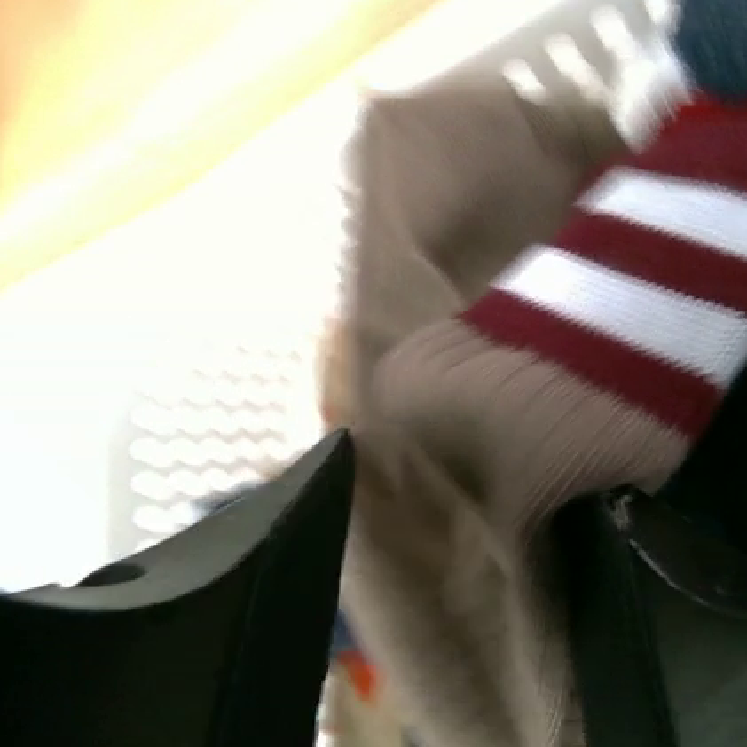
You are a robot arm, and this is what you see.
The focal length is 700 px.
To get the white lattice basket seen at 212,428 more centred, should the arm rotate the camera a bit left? Yes
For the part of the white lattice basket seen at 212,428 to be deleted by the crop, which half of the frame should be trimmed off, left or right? Left
